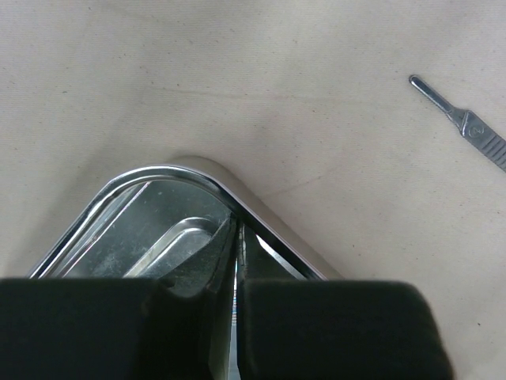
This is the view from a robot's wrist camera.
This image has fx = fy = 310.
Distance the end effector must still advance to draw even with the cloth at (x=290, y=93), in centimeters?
Close to 3.3cm.
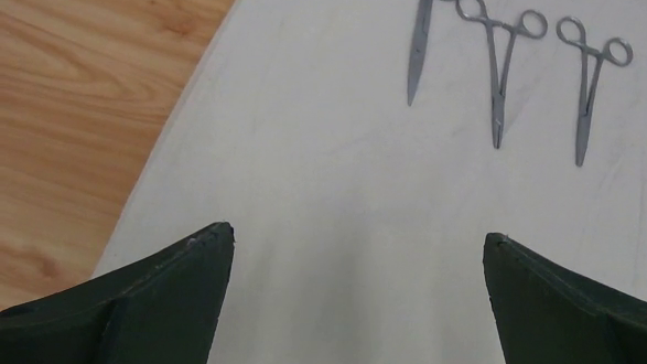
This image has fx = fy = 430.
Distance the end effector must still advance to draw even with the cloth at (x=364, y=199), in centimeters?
Close to 7.8cm.
